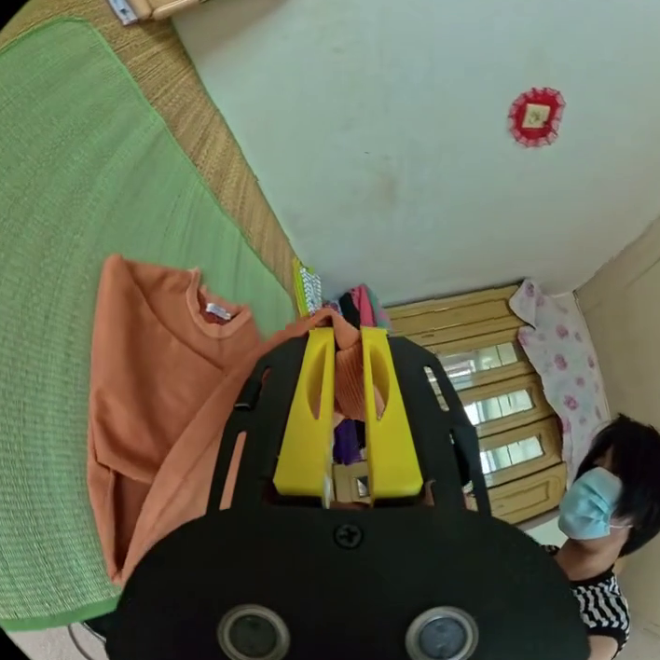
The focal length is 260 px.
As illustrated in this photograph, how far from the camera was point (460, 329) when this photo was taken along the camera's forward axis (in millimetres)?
1930

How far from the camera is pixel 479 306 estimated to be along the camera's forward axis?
1.963 metres

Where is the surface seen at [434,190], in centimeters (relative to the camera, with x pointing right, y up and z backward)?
(47.1, 64.8, -104.3)

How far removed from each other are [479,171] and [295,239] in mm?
937

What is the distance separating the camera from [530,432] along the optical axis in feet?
5.122

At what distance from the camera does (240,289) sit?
27.52 inches

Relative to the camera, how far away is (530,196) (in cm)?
103.6

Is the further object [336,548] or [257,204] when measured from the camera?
[257,204]

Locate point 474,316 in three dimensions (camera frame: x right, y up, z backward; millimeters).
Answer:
(1185, 120, -1944)

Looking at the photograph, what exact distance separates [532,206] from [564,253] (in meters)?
0.878

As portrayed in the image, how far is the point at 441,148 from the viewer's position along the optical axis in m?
0.827

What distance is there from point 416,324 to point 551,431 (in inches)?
57.09

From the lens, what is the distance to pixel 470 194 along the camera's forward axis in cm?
105.9

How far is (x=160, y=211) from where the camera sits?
401 millimetres

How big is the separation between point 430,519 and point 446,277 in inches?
78.75

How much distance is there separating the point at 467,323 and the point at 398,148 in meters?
1.538

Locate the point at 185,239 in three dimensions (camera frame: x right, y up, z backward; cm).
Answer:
(-29.8, 18.5, -47.3)

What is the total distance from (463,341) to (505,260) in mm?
716

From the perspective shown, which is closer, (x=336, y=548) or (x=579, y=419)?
(x=336, y=548)

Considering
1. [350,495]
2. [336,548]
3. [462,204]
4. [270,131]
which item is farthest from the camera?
[350,495]

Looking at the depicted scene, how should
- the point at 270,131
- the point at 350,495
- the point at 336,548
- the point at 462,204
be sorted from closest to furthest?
the point at 336,548 < the point at 270,131 < the point at 462,204 < the point at 350,495

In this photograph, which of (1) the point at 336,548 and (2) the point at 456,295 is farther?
(2) the point at 456,295

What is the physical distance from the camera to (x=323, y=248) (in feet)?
4.445
